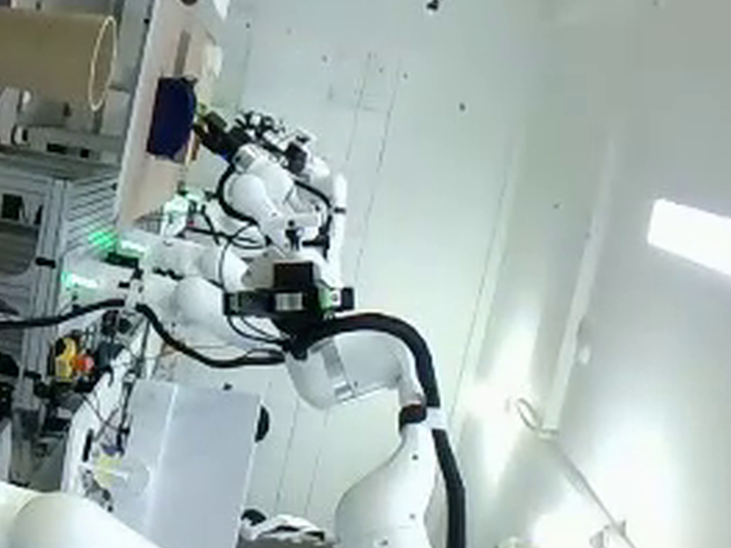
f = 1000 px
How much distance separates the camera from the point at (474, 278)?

around 5.320 m

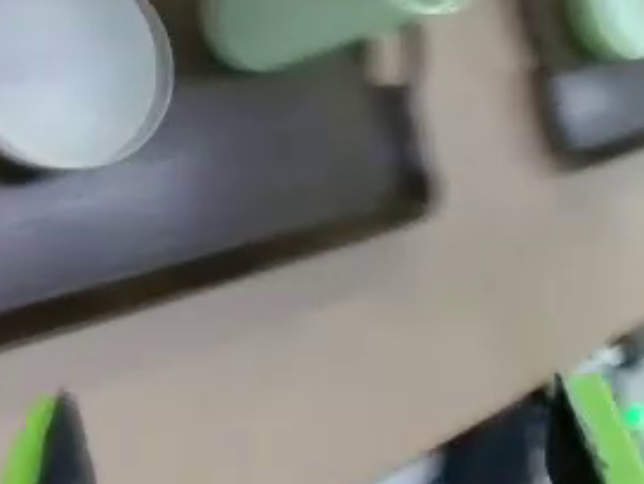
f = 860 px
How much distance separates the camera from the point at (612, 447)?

around 0.115 m

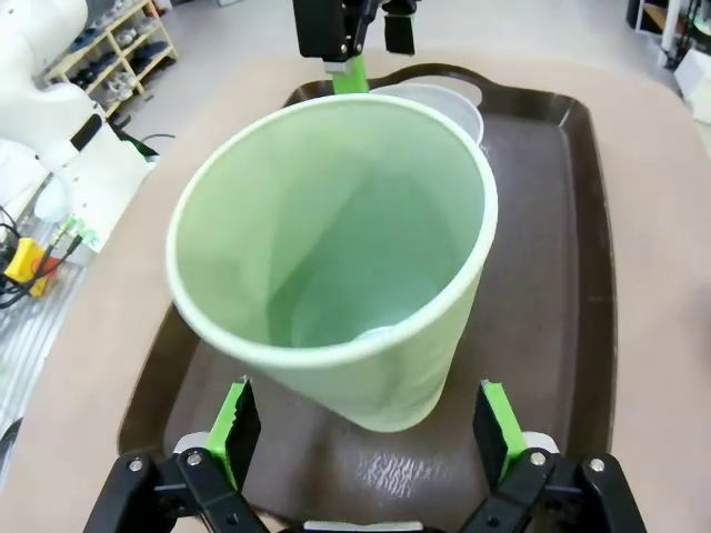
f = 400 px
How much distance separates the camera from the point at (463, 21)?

around 2.167 m

